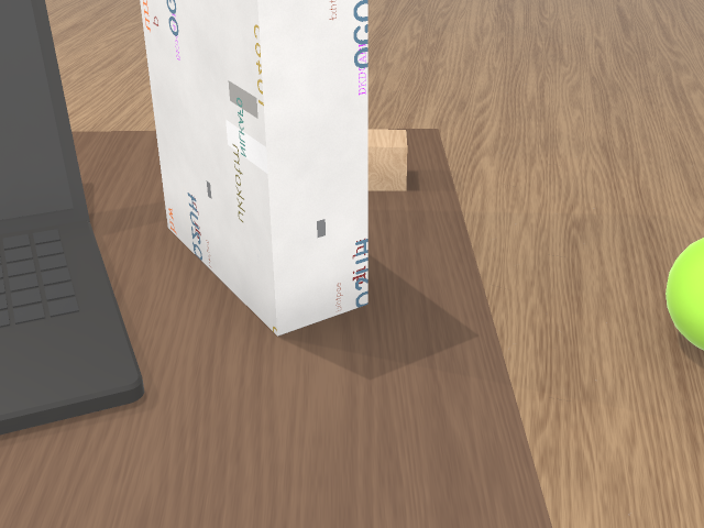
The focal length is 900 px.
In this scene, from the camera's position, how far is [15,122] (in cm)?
61.9

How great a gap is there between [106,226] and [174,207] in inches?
2.48

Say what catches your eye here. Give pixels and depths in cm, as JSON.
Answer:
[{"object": "block", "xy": [387, 160], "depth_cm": 69.0}]

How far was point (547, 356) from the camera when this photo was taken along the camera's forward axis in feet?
1.670

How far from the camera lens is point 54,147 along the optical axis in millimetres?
627

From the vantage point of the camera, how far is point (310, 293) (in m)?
0.529

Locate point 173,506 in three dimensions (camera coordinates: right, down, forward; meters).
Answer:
(-0.081, 0.110, 0.412)

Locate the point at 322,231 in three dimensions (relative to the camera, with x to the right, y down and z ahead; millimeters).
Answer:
(-17, -19, 514)

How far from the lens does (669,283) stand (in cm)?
50.4

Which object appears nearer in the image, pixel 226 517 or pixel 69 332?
pixel 226 517

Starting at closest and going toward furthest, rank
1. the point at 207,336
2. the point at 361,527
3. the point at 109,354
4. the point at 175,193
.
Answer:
the point at 361,527 → the point at 109,354 → the point at 207,336 → the point at 175,193

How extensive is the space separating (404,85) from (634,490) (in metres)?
0.594

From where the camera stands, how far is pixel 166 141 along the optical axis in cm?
60.0

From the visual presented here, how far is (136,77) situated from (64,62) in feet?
0.339

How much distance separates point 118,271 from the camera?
1.961ft

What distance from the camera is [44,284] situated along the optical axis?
0.558 metres

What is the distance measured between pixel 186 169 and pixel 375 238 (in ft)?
0.461
